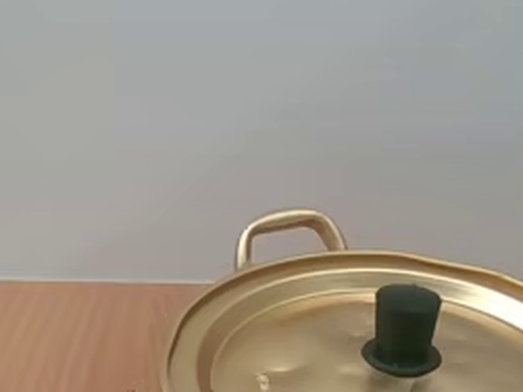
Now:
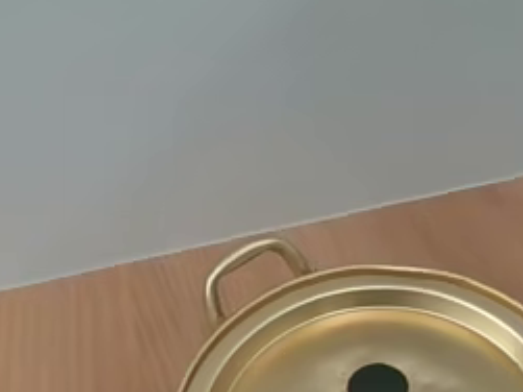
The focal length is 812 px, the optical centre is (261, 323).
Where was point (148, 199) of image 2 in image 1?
[196, 214]
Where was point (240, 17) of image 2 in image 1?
[327, 42]
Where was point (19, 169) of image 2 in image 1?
[84, 146]
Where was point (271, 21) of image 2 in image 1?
[354, 54]
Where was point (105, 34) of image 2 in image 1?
[202, 25]
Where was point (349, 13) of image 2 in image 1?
[426, 65]
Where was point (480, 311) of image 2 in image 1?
[520, 304]
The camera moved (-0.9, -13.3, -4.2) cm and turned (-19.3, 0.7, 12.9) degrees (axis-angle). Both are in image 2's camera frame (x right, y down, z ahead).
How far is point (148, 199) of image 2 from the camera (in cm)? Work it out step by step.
In image 1: (196, 214)
Lens distortion: small
Corrected for the turn = (196, 214) rotated by (19.3, -0.7, -12.9) degrees = (120, -66)
Shift in y = -66 - 199 = -265 px
Pixels from centre = -66 - 323 = -389 px
Depth = (focal length · move down - pixels from centre · move ahead) / shift = (812 · (-13.3) - (-389) · (-4.2)) / (-265) = (-10799.6 - 1633.8) / (-265) = -12433.4 / (-265) = 46.9 cm
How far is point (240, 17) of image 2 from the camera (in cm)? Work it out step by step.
In image 1: (327, 42)
Lens distortion: small
Corrected for the turn = (327, 42) rotated by (19.3, -0.7, -12.9) degrees = (217, -327)
Shift in y = -327 - 17 = -344 px
Pixels from centre = -327 - 323 = -650 px
Depth = (focal length · move down - pixels from centre · move ahead) / shift = (812 · (-13.3) - (-650) · (-4.2)) / (-344) = (-10799.6 - 2730) / (-344) = -13529.6 / (-344) = 39.3 cm
